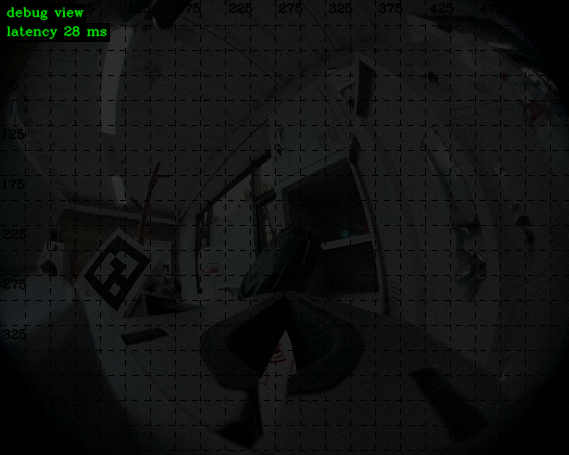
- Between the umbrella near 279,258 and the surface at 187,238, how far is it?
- about 3.88 m
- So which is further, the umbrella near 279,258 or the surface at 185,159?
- the surface at 185,159
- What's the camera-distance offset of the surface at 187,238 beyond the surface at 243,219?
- about 1.14 m
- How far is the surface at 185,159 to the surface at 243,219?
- about 1.50 m
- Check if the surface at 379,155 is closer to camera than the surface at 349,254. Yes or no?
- yes
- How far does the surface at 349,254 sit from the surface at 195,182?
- about 3.13 m
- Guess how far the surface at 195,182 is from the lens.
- about 2.50 m
